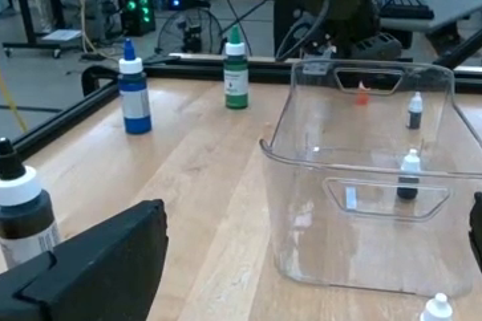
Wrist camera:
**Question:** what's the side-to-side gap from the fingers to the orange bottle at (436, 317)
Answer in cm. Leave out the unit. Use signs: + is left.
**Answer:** -7.7

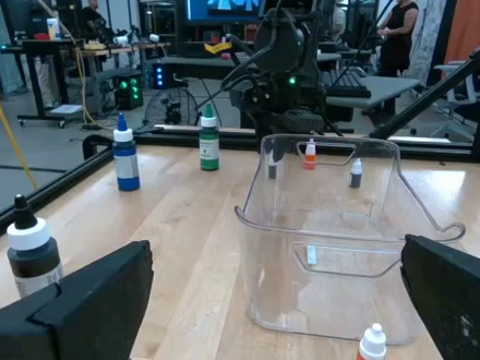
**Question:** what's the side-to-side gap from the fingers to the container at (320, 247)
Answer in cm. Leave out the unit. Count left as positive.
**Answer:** -4.7

